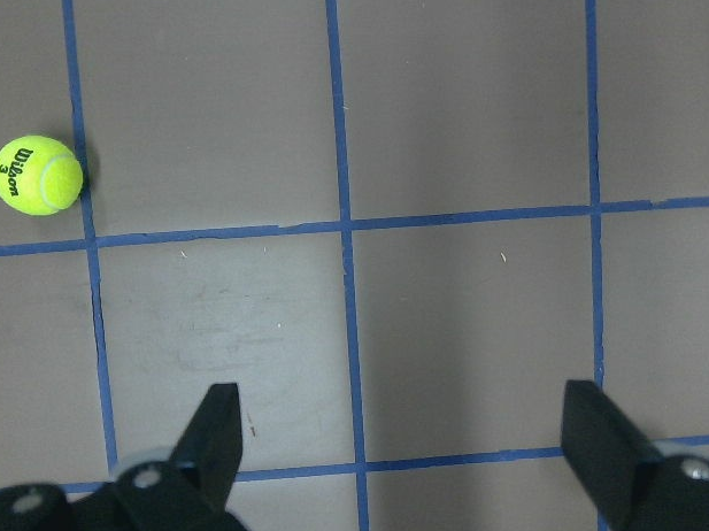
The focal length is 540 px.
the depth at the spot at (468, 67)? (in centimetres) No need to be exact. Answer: Approx. 50 centimetres
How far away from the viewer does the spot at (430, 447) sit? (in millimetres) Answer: Approx. 526 millimetres
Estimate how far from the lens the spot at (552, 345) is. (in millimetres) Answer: Approx. 521 millimetres
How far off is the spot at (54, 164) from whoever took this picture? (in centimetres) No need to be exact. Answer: Approx. 45 centimetres
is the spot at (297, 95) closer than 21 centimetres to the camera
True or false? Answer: False
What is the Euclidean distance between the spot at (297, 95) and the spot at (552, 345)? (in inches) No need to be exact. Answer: Approx. 13 inches
